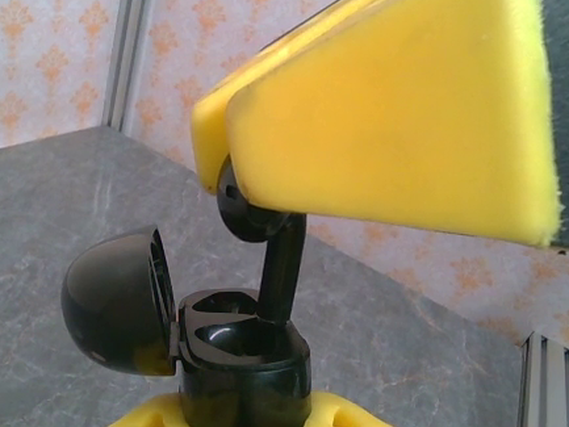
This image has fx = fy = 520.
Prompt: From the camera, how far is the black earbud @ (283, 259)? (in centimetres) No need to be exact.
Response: approx. 8 cm

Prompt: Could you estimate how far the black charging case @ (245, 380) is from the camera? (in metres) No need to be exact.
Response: approx. 0.07 m

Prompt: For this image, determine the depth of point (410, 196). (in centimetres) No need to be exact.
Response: approx. 6 cm

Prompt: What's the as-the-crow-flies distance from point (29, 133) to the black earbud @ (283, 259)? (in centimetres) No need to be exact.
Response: approx. 77 cm

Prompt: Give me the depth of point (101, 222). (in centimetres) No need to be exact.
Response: approx. 60 cm

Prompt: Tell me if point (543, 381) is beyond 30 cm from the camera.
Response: yes

